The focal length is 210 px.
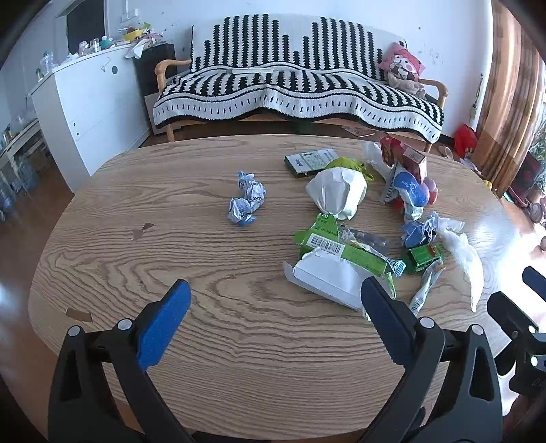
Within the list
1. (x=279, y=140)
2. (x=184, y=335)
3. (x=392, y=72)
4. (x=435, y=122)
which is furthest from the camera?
(x=392, y=72)

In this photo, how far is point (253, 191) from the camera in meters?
0.283

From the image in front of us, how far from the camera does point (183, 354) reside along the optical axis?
166 mm

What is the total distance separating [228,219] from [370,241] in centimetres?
18.7

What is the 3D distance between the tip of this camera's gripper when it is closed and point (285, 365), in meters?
0.109

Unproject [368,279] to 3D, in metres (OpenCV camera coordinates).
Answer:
(0.049, 0.031, 0.099)

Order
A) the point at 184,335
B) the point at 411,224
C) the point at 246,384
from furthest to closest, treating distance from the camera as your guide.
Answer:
the point at 411,224 > the point at 184,335 > the point at 246,384

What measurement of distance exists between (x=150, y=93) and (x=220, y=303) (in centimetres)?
172.0

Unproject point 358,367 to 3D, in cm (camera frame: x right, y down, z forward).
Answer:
(8.5, 14.6, 15.8)

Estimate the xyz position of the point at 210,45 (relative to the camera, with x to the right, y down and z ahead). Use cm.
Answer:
(-43.8, -120.5, 101.4)

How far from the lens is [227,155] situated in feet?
1.304

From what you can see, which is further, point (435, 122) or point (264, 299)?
point (435, 122)

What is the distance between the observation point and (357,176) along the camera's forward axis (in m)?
0.258

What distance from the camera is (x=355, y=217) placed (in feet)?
0.951

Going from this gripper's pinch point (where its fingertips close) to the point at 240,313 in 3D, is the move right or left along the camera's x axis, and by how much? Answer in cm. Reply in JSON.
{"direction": "left", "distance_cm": 3.4}

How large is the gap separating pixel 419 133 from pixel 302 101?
0.682 metres

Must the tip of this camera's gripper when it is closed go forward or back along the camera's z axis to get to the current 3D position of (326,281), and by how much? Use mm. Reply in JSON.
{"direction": "forward", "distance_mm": 66}

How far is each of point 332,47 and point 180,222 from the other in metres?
1.483

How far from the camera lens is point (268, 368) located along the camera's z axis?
0.163 m

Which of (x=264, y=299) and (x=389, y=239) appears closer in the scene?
(x=264, y=299)

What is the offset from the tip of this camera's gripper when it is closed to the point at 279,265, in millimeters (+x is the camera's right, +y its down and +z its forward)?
(8, 17, 108)

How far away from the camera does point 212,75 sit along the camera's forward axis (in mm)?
897

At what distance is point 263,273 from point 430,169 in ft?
1.514

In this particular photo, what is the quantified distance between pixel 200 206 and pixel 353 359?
28.3 centimetres

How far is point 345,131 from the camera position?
148.0 centimetres

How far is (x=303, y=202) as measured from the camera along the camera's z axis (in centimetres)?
30.8
